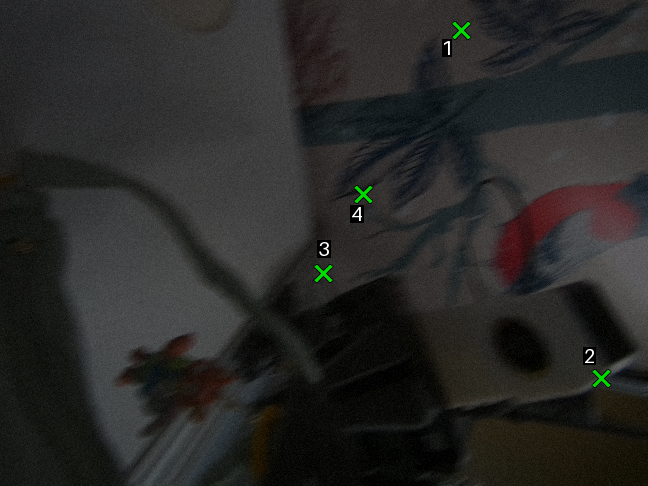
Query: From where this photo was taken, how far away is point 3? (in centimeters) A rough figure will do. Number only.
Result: 79
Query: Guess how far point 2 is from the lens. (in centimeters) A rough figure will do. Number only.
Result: 10
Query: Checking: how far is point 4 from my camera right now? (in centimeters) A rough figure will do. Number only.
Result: 70
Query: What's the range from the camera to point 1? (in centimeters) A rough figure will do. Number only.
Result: 49
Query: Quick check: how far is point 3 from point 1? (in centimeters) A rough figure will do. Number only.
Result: 58
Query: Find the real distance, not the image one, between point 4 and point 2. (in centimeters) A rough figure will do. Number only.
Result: 62
